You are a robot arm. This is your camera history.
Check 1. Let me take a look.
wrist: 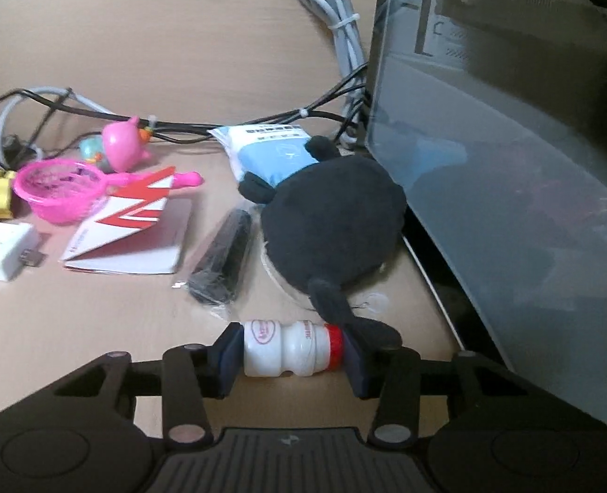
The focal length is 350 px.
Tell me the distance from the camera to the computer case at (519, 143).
0.118 meters
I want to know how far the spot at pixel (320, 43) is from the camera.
0.314 meters
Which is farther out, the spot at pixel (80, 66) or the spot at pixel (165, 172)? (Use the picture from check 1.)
the spot at pixel (80, 66)
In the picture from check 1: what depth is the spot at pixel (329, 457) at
0.051 meters
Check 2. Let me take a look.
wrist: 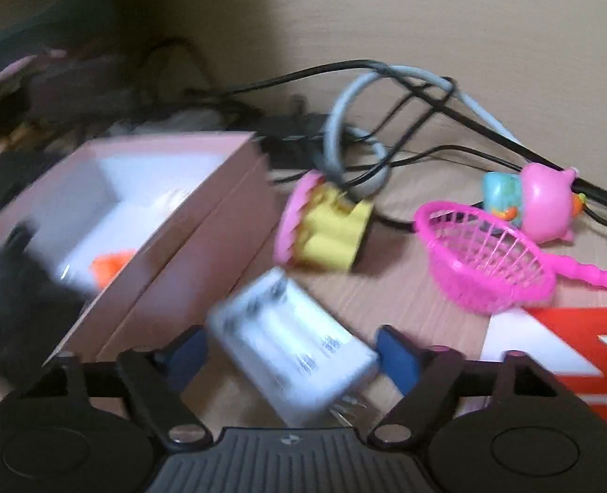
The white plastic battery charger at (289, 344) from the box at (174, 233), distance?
0.081 meters
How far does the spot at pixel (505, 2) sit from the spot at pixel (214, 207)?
0.233 meters
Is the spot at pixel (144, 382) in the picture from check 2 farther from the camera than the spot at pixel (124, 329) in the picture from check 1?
no
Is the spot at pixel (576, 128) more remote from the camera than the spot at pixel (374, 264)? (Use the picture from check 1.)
no
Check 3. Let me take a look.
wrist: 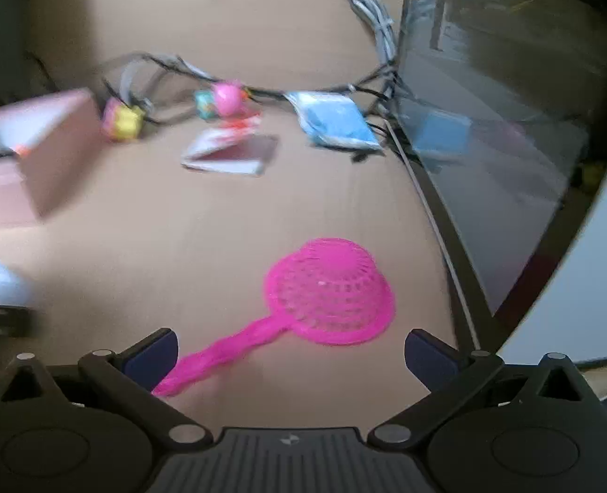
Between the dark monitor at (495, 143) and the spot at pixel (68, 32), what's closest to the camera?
the dark monitor at (495, 143)
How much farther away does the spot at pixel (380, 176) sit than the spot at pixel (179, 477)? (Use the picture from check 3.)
0.312 meters
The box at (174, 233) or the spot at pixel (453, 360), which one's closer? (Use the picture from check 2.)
the spot at pixel (453, 360)
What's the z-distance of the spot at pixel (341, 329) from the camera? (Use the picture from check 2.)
0.180 meters
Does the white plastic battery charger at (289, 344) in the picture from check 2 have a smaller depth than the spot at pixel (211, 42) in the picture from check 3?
yes
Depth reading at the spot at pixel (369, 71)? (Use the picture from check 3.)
0.457 meters
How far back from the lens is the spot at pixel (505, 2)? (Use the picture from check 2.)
0.160 meters
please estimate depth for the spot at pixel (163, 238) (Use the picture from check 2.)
0.152 meters
